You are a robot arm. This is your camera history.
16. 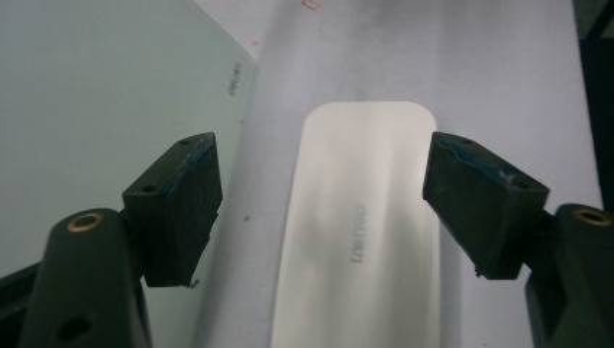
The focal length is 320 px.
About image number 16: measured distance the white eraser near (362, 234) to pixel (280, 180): 6.5 cm
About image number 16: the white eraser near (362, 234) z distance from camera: 12.2 cm
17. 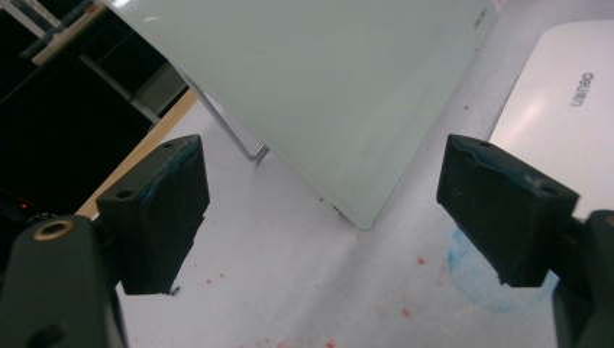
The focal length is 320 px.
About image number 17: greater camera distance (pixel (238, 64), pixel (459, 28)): Pixel (459, 28)
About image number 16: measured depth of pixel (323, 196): 13.3 cm
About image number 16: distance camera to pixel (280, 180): 17.2 cm
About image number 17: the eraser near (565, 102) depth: 15.8 cm
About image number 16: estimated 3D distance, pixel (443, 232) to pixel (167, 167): 12.1 cm
